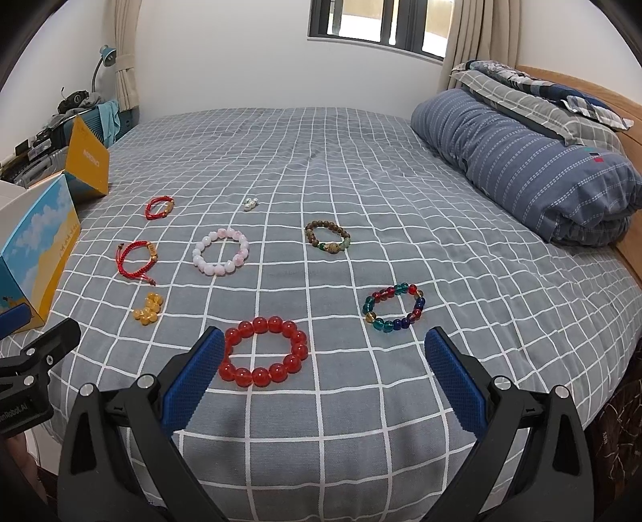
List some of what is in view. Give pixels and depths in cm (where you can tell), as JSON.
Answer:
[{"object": "rolled striped duvet", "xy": [530, 165], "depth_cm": 36.2}, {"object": "red bead bracelet", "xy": [265, 351]}, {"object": "multicoloured bead bracelet", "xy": [393, 307]}, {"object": "brown bead bracelet", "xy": [327, 237]}, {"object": "pink bead bracelet", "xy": [221, 251]}]

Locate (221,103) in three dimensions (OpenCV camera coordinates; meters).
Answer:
(-0.538, -0.798, 0.980)

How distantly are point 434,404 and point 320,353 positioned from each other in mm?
103

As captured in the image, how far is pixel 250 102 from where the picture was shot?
998 mm

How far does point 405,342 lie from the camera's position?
0.209 m

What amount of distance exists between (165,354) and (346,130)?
95.0 centimetres

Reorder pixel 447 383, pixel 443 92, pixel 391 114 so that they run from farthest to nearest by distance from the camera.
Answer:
pixel 391 114 > pixel 443 92 > pixel 447 383

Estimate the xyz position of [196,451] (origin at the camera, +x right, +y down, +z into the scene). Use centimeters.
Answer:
(-8.9, 12.8, 11.1)

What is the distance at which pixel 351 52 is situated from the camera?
33.93 inches

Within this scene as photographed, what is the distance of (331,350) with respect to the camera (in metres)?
0.195

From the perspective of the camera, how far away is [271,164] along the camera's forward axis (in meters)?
0.556

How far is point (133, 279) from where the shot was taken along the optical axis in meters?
0.225

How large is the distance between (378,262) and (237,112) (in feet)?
3.532

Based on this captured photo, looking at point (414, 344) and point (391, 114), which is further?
point (391, 114)

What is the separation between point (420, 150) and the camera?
32.37 inches

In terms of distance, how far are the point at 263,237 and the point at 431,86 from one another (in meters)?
1.248

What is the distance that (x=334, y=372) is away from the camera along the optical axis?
0.583 ft

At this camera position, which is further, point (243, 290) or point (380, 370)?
point (243, 290)
